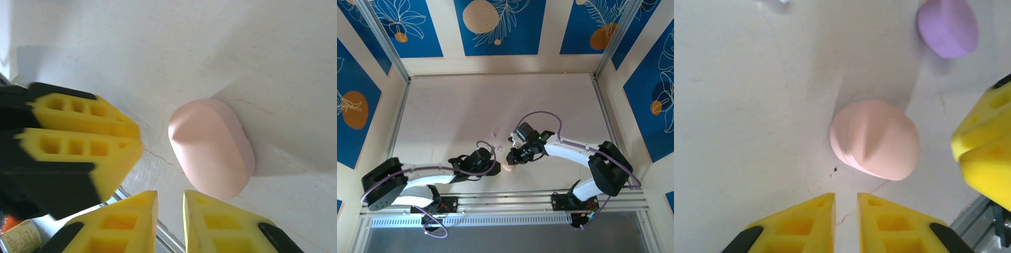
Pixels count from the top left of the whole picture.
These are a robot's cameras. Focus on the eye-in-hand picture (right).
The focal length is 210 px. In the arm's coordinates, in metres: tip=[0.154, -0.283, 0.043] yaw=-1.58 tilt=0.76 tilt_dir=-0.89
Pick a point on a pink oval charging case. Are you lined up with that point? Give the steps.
Pink oval charging case: pixel (877, 139)
Spot straight below the gripper: (814, 188)
Error right in the picture: about 0.024 m
Error up in the picture: about 0.028 m
Picture right, in the arm's axes = (cos(yaw), sin(yaw)) = (cos(-1.58), sin(-1.58)) = (-0.009, -1.000)
Picture up, in the arm's axes = (-sin(yaw), cos(yaw)) = (1.000, -0.009)
Move = error right * picture right + error up * picture up = 0.024 * (-0.009, -1.000) + 0.028 * (1.000, -0.009) = (0.028, -0.024) m
New position = tip + move = (0.154, -0.283) + (0.028, -0.024) = (0.182, -0.307) m
Distance to move = sqrt(0.028^2 + (-0.024)^2) = 0.037 m
Lined up (within 0.02 m)? 0.037 >= 0.02, so no
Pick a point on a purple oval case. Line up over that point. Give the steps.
Purple oval case: pixel (948, 27)
Spot straight below the gripper: (814, 188)
Error right in the picture: about 0.096 m
Error up in the picture: about 0.107 m
Picture right, in the arm's axes = (cos(yaw), sin(yaw)) = (cos(-1.58), sin(-1.58)) = (-0.009, -1.000)
Picture up, in the arm's axes = (-sin(yaw), cos(yaw)) = (1.000, -0.009)
Move = error right * picture right + error up * picture up = 0.096 * (-0.009, -1.000) + 0.107 * (1.000, -0.009) = (0.106, -0.097) m
New position = tip + move = (0.154, -0.283) + (0.106, -0.097) = (0.260, -0.380) m
Distance to move = sqrt(0.106^2 + (-0.097)^2) = 0.144 m
Lined up already (within 0.02 m)? 0.144 >= 0.02, so no
